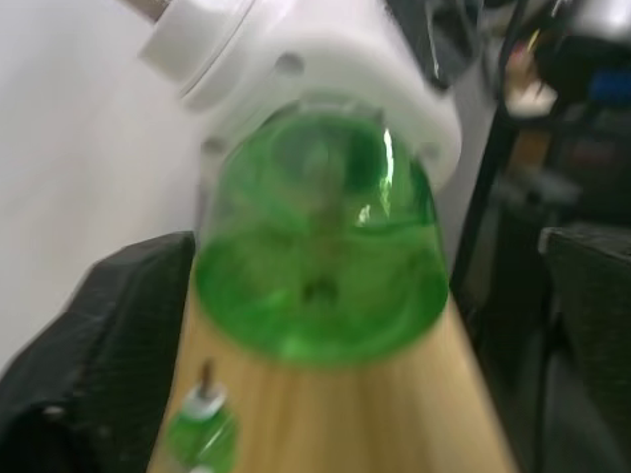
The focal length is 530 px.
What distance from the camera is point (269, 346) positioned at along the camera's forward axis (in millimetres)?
108

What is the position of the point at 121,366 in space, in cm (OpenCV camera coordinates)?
(-2.5, 1.6, 6.8)

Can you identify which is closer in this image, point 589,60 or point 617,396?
point 617,396

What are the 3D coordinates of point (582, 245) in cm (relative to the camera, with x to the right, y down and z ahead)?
(4.7, 0.2, 9.0)

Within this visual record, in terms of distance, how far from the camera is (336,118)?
4.14 inches

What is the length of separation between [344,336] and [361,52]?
0.058 m

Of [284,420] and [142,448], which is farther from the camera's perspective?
[284,420]

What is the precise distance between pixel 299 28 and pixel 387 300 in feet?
0.196

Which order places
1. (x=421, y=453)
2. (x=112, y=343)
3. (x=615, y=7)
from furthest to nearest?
1. (x=421, y=453)
2. (x=615, y=7)
3. (x=112, y=343)

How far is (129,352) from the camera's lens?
0.231 feet

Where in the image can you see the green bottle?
(322, 253)

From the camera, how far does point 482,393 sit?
17.40 inches

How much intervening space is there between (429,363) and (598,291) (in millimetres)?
401

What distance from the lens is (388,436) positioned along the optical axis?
0.388 meters

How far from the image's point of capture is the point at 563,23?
0.277 metres

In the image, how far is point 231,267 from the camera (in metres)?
0.103

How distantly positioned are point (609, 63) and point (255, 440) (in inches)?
12.94

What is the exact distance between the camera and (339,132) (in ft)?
0.342
